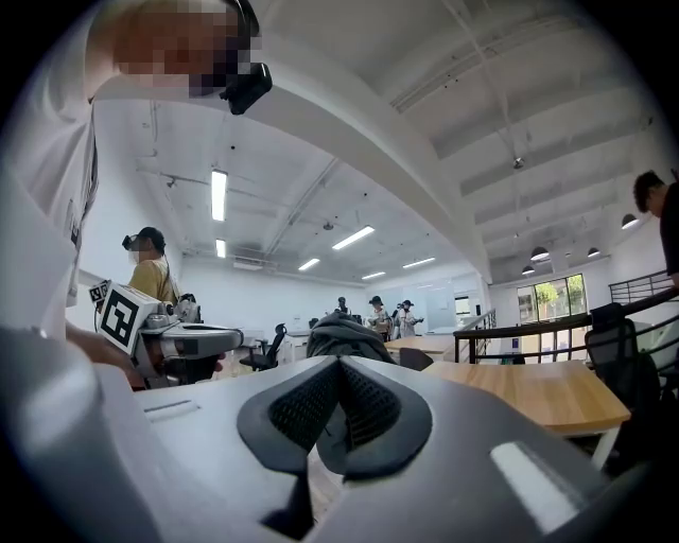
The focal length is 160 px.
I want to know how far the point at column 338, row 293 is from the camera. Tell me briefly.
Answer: That's 7.56 m.
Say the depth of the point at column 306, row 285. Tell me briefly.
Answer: The camera is 6.84 m from the point at column 306, row 285.
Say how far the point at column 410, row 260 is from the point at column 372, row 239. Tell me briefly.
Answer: 2.13 m
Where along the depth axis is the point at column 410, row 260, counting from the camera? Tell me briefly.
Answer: Close to 6.33 m.
